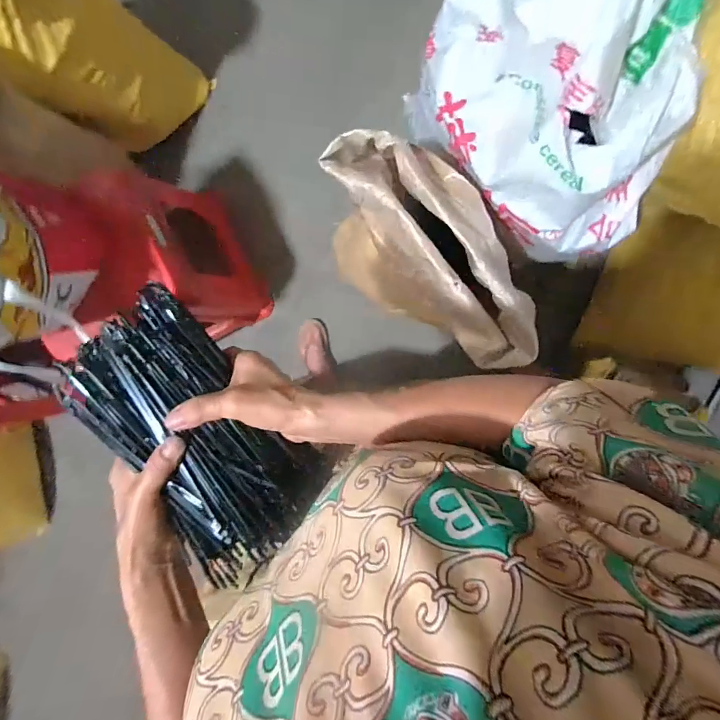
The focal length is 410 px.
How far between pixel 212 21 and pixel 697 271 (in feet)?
4.361

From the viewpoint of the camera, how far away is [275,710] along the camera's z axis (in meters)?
0.201

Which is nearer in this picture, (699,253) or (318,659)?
(318,659)

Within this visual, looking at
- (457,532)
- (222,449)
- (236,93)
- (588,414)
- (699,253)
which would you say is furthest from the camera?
(236,93)

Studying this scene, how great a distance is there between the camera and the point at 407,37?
1.093 metres

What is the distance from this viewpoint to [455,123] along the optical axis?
0.723 metres

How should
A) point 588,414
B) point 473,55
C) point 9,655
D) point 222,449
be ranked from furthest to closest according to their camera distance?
point 9,655
point 473,55
point 222,449
point 588,414

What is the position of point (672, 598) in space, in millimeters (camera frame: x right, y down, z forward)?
(97, 75, 142)

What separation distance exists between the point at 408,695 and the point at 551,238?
73.8 centimetres

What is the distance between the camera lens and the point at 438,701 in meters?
0.157

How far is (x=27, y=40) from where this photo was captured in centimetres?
64.0

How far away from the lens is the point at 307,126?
114.7 centimetres

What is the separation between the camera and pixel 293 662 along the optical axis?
208 mm

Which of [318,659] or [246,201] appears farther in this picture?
[246,201]

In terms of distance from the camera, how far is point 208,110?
1.134m

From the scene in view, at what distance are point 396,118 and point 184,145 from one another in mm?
635

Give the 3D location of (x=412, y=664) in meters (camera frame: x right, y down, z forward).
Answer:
(0.019, 0.120, 0.170)

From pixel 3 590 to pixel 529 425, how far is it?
2.048m

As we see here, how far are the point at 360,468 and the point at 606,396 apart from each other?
15.8cm

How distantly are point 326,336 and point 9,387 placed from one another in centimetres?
91.5

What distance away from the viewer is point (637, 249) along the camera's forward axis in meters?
1.043

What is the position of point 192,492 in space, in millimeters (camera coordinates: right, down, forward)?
(-133, 103, 314)

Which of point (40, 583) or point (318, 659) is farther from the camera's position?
point (40, 583)
